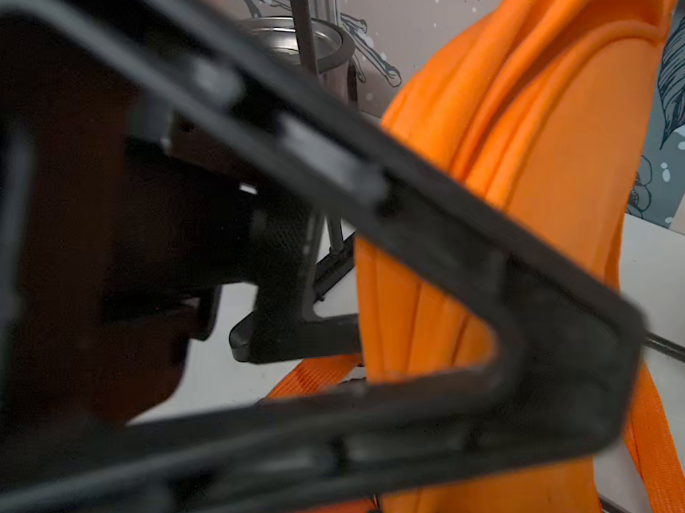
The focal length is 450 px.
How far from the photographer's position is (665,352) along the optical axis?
1.372ft

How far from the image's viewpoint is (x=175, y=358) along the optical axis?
99 mm

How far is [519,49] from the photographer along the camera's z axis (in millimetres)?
69

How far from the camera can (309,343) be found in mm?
142

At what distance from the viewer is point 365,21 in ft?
2.625

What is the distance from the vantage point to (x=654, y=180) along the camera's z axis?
0.575 meters

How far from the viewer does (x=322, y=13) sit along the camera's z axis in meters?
0.830

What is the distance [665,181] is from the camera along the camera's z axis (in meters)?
0.566

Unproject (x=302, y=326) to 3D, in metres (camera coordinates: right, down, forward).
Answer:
(-0.011, 0.020, 0.140)

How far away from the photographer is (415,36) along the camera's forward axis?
74.5 centimetres
